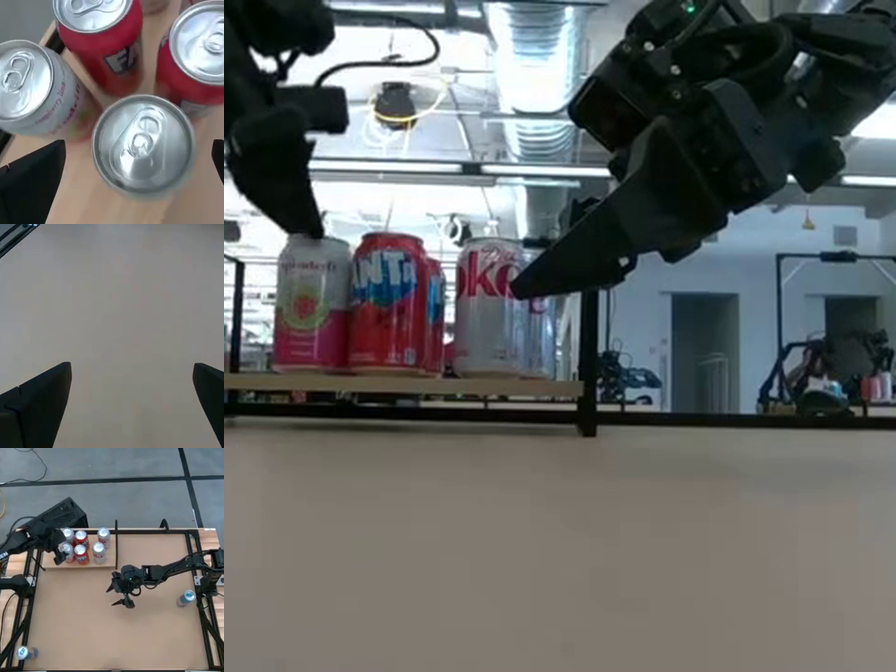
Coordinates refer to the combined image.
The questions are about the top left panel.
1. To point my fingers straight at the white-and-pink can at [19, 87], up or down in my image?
The gripper should go up.
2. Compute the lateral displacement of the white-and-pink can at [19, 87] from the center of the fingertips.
About 2.7in left, I think.
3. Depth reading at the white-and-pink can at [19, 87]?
Around 4.6in.
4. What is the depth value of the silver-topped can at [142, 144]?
About 4.4in.
